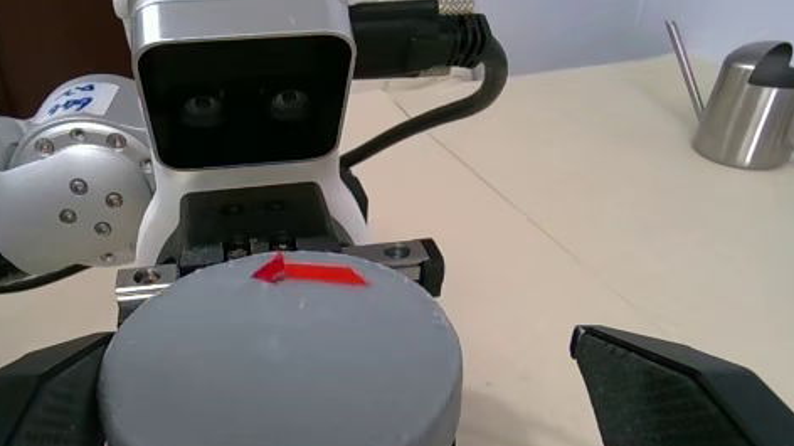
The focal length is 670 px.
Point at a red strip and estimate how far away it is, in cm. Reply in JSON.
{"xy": [280, 270], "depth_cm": 10.6}
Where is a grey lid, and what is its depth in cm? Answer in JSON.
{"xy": [275, 409], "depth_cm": 8.2}
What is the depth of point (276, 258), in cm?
10.9
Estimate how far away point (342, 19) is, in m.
0.14
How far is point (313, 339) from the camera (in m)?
0.09
